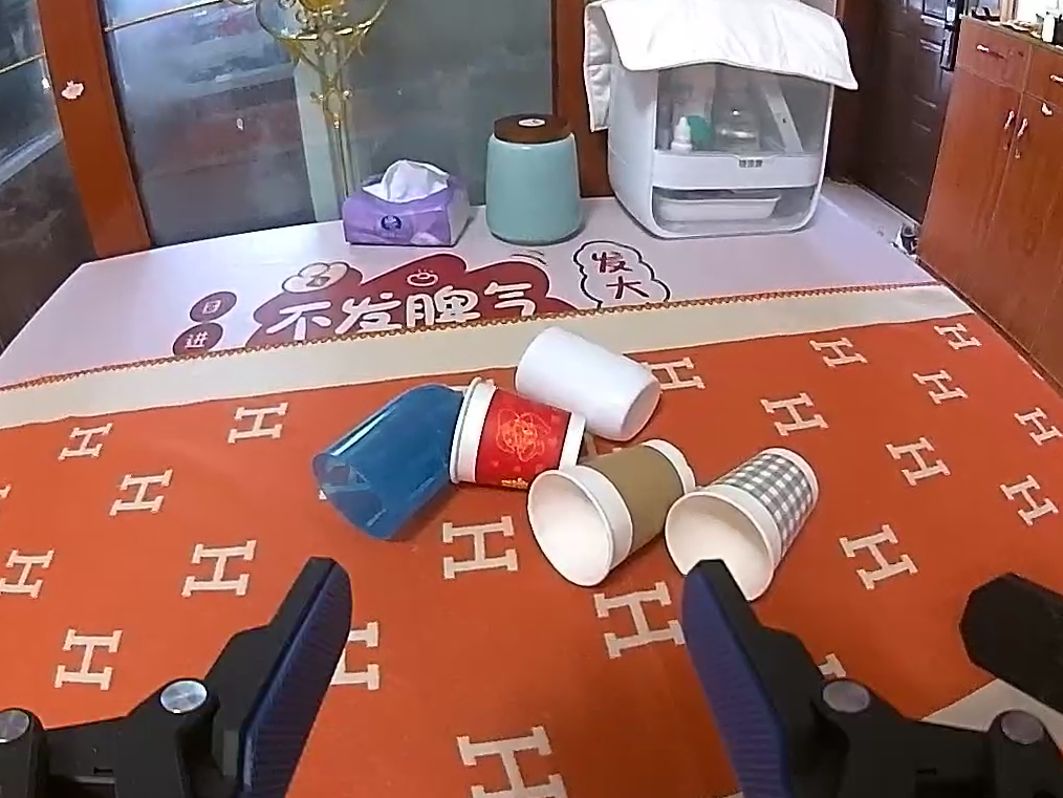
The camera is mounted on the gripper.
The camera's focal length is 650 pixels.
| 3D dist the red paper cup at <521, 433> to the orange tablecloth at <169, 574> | 25.6 centimeters |
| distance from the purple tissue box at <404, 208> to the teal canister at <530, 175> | 15.4 centimeters |
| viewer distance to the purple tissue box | 72.4 centimeters |
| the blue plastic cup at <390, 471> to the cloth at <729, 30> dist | 57.8 centimeters |
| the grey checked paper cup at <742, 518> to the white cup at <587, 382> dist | 16.0 centimeters |
